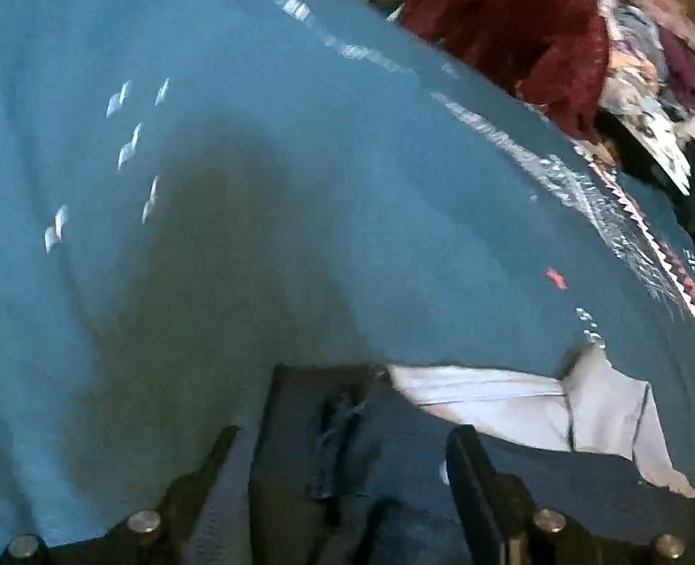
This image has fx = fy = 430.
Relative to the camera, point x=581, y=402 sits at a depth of 25.6 centimeters.
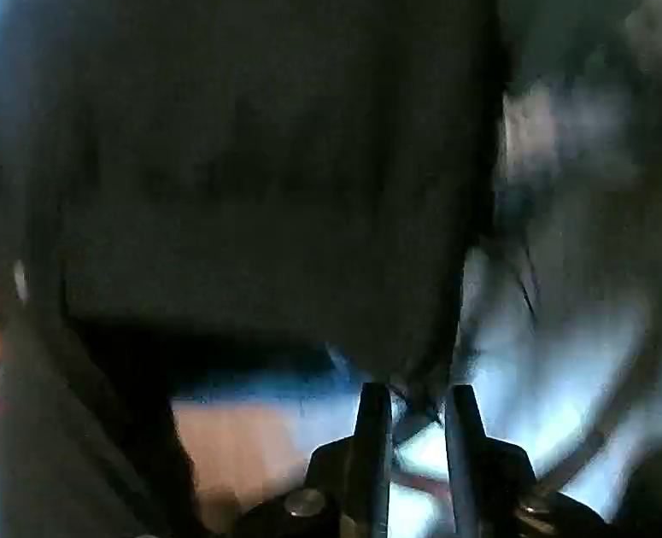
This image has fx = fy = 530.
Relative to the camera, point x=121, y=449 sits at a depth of 29.5 centimeters.
